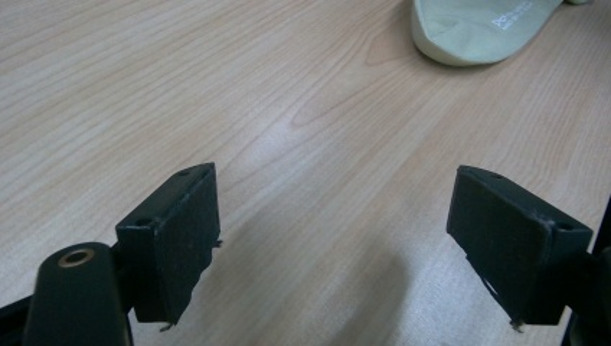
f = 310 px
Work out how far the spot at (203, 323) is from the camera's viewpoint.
Roughly 9.7 centimetres

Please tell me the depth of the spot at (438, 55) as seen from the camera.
Roughly 16.6 centimetres

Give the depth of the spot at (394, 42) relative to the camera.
Roughly 17.8 centimetres

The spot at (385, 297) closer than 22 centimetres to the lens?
Yep

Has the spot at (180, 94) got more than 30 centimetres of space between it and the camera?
Nope

